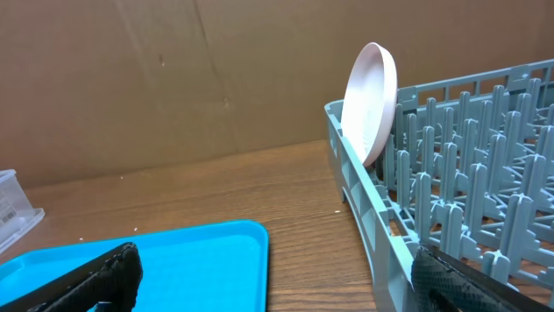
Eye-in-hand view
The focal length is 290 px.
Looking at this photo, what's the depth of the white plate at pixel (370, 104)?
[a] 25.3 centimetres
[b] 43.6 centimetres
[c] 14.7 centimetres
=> b
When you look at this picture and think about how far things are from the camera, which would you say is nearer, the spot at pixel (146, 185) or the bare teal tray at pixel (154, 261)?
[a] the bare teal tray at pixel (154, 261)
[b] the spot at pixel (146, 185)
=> a
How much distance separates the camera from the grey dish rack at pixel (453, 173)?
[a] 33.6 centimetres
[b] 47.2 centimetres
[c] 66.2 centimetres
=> a
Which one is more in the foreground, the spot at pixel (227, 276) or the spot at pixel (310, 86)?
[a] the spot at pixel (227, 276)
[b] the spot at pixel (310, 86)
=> a
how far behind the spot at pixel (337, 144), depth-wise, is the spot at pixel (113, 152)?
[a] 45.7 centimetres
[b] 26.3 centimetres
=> b
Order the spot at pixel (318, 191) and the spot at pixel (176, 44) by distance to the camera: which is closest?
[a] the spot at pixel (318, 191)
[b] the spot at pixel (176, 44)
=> a
